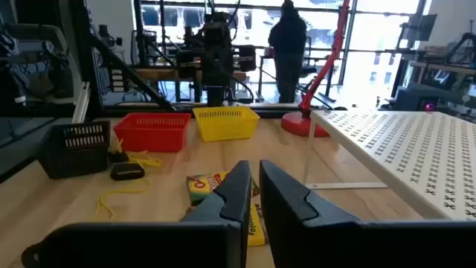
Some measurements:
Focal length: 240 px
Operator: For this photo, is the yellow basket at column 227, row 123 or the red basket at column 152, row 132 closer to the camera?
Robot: In the depth comparison of the yellow basket at column 227, row 123 and the red basket at column 152, row 132, the closer one is the red basket.
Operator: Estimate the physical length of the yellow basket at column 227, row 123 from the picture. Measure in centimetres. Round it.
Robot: The real-world length of the yellow basket at column 227, row 123 comes to approximately 14 cm.
